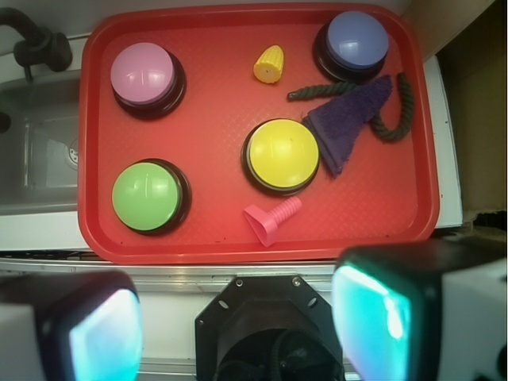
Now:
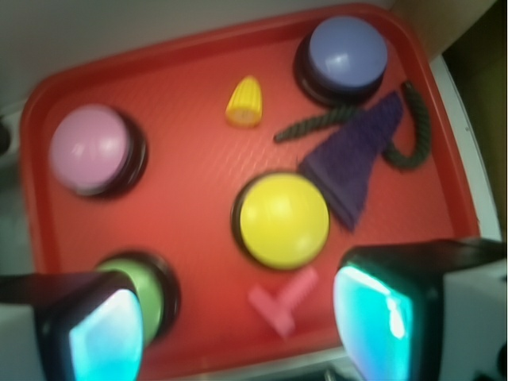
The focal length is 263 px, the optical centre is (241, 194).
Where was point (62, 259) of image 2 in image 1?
[100, 160]
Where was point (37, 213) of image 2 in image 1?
[88, 119]
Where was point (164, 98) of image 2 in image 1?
[206, 49]
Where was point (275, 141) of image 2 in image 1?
[287, 98]
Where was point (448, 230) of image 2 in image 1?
[413, 197]
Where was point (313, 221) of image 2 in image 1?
[305, 159]
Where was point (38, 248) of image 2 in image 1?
[83, 146]
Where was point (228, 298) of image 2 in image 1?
[228, 212]
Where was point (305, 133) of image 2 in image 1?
[313, 97]
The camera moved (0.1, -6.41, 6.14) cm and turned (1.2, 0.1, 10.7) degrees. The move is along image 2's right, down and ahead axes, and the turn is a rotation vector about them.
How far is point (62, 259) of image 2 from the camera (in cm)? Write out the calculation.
Same point in image 1: (100, 160)
Lens distortion: too large to triangulate
Depth ~ 23.8 cm
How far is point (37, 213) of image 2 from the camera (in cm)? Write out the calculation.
Same point in image 1: (88, 119)
Lens distortion: too large to triangulate
Depth ~ 23.3 cm
